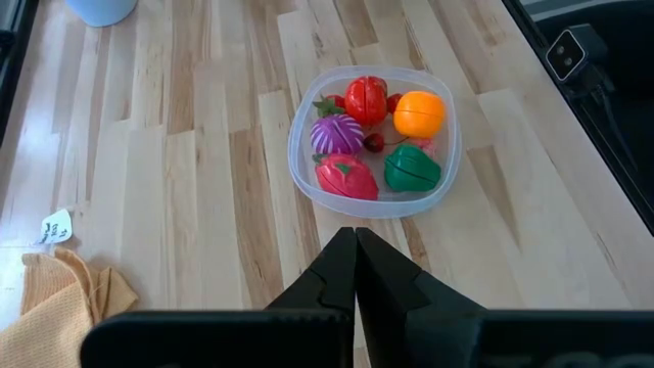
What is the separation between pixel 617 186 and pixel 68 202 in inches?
24.36

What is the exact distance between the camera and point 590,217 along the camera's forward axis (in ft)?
1.076

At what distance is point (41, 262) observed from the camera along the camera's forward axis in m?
0.368

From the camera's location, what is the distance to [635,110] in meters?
0.347

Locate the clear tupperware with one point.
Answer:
(297, 168)

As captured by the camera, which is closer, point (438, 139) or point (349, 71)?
point (438, 139)

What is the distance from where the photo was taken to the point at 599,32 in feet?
1.213

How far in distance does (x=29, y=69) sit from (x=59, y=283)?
366 mm

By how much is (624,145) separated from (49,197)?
66.4 centimetres

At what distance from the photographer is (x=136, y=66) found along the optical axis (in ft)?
1.580

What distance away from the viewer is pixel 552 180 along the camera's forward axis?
0.347m

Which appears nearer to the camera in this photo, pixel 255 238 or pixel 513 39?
pixel 255 238

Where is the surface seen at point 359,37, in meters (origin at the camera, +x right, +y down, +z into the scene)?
(0.041, -0.207, 0.457)

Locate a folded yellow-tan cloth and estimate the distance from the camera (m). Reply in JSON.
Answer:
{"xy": [61, 296], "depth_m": 0.340}

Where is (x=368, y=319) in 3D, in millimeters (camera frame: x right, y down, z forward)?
(10, 35, 86)

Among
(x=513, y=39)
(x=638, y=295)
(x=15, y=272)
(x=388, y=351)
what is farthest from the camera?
(x=513, y=39)

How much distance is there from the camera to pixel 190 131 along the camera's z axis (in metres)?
0.423

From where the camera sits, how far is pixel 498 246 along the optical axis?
0.326m

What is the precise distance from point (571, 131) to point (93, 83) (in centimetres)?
63.2
